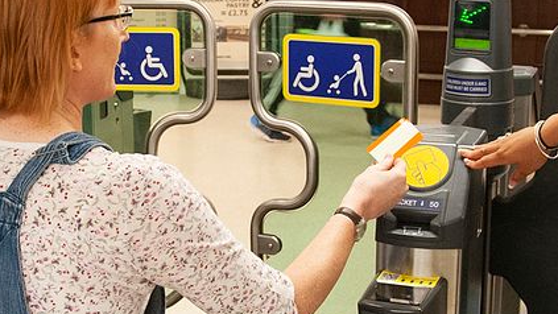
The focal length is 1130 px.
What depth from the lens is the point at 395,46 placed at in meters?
3.21

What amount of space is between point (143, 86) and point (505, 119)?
1387mm

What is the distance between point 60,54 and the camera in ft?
4.97

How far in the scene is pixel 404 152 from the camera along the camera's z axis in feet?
6.60

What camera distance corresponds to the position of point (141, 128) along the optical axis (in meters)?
3.83

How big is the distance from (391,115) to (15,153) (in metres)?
1.93

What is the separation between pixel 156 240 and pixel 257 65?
199cm

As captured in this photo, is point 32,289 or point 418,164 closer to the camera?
point 32,289

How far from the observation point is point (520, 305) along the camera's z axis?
3054 millimetres

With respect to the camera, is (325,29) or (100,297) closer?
(100,297)

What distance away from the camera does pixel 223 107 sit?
7.77 meters

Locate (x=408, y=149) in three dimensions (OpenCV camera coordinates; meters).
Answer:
(0.23, -0.01, 2.05)

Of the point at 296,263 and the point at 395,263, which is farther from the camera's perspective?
the point at 395,263

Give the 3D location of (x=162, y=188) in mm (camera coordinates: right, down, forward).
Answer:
(-150, 40, 1454)

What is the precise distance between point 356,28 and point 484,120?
789 millimetres

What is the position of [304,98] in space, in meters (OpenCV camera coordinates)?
(0.07, -0.17, 3.36)

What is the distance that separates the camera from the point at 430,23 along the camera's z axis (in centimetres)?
827

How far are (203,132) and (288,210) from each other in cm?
340

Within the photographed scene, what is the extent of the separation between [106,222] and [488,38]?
4.25 feet

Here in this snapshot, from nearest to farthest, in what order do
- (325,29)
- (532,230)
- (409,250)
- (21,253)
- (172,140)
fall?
(21,253) < (409,250) < (532,230) < (325,29) < (172,140)

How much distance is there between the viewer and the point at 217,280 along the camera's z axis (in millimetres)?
1500

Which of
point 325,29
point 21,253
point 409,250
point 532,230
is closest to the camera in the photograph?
point 21,253

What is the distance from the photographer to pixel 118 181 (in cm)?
144
